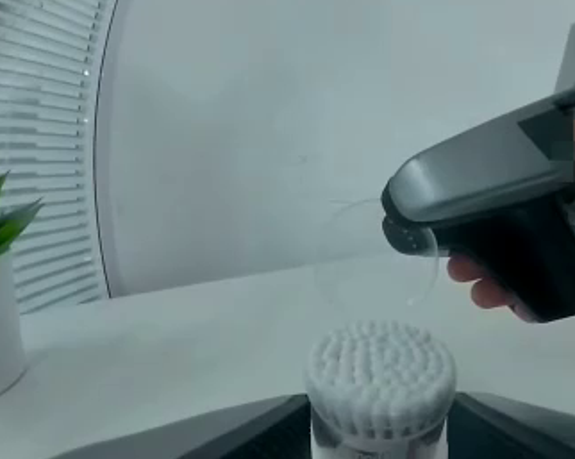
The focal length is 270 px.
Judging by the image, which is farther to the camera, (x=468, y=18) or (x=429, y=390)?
(x=468, y=18)

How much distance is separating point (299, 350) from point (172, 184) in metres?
0.54

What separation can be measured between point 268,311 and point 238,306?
0.04 metres

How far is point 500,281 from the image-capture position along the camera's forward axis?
97 millimetres

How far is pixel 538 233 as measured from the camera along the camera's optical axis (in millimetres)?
82

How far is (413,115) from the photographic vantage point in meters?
0.57

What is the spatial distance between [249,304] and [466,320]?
0.25m

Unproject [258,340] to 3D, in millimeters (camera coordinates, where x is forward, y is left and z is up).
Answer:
(236, 30, -97)

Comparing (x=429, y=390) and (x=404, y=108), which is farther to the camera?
(x=404, y=108)

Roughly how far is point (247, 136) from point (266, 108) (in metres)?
0.09

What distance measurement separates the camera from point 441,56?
0.53 meters

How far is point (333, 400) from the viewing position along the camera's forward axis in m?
0.07

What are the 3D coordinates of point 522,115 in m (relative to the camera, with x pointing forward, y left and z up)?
(0.063, -0.072, 0.042)

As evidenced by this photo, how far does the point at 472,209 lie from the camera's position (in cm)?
7.7

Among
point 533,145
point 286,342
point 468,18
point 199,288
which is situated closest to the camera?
point 533,145

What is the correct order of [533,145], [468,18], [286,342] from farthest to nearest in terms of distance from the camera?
[468,18] → [286,342] → [533,145]

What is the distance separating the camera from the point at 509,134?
0.07m

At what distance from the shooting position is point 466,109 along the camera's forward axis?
517 millimetres

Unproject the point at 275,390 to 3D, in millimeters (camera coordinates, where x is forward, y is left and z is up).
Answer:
(170, 14, -107)

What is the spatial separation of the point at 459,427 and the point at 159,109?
706 millimetres

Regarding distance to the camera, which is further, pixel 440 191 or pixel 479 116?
pixel 479 116

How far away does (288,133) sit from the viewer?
0.69 m

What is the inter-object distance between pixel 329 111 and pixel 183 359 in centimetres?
60.9
